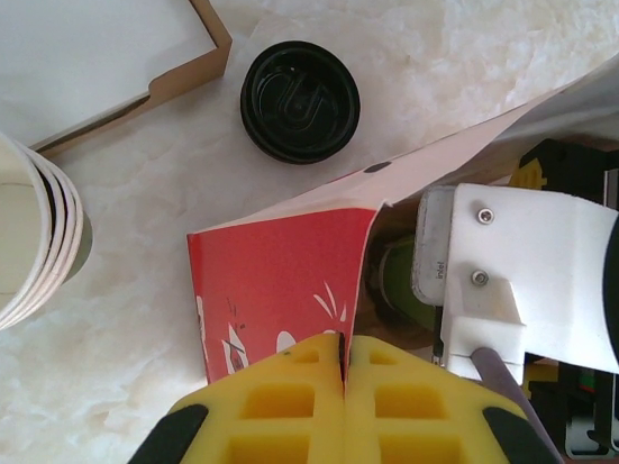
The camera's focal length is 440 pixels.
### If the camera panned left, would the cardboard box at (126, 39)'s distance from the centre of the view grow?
no

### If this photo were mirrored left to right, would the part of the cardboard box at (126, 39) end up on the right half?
yes

